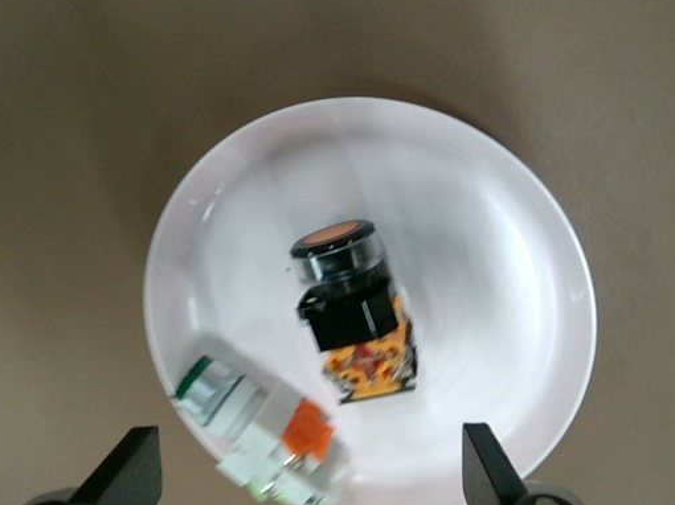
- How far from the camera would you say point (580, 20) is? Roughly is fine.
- Roughly 18 cm
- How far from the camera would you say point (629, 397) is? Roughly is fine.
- Roughly 21 cm
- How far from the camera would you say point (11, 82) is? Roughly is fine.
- Roughly 23 cm
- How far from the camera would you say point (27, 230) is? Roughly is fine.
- Roughly 25 cm
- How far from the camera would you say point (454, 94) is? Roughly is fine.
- Roughly 19 cm
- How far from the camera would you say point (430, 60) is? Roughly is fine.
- Roughly 19 cm
